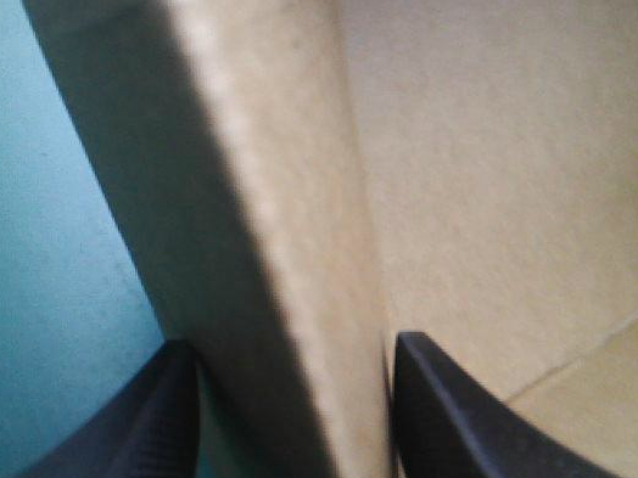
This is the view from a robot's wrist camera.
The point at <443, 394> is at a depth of 9.2 cm.
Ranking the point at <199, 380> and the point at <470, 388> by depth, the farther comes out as the point at <199, 380>.
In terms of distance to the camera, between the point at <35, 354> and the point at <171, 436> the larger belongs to the point at <35, 354>.
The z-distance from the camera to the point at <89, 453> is 7.7 cm.
